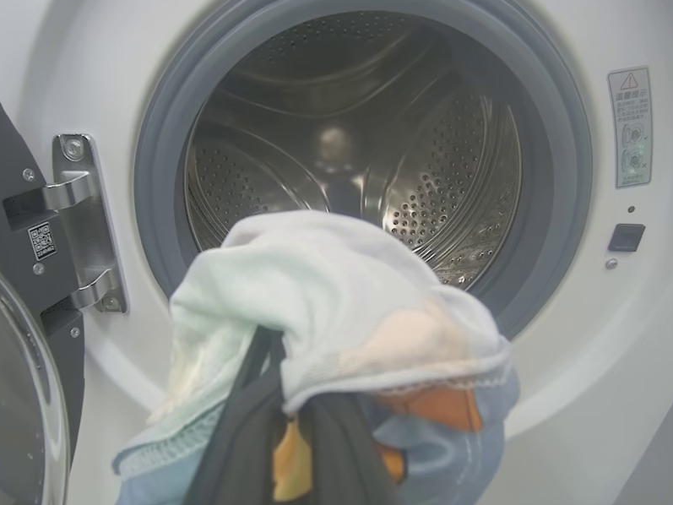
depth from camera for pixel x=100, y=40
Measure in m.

approx. 0.235 m

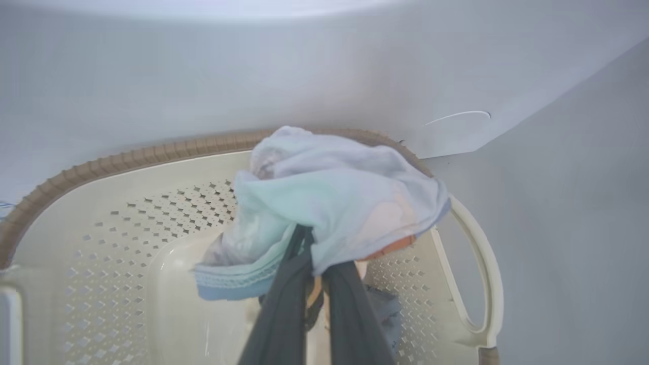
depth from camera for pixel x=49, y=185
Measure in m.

approx. 0.144 m

